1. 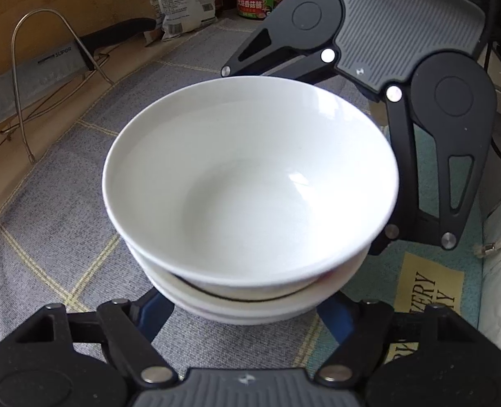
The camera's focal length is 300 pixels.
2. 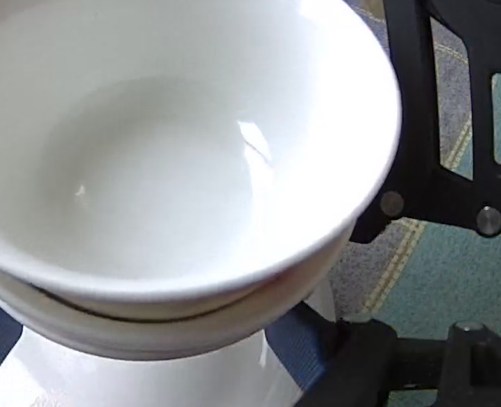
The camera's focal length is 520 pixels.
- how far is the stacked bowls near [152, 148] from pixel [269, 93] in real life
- Around 1.5 inches.
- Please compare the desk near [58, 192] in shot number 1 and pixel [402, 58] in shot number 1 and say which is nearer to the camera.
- Pixel [402, 58] in shot number 1.
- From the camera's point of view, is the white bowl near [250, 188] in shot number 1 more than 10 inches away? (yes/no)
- No.
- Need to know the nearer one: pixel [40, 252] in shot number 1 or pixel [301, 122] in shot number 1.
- Pixel [301, 122] in shot number 1.
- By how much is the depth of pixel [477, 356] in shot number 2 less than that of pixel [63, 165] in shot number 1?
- 6.6 inches.
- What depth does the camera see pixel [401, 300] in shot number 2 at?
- Around 9.3 inches.
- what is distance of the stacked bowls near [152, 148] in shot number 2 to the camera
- Around 5.8 inches.
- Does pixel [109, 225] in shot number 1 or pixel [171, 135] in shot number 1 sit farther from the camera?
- Pixel [109, 225] in shot number 1.
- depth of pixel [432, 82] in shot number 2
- Around 4.9 inches.
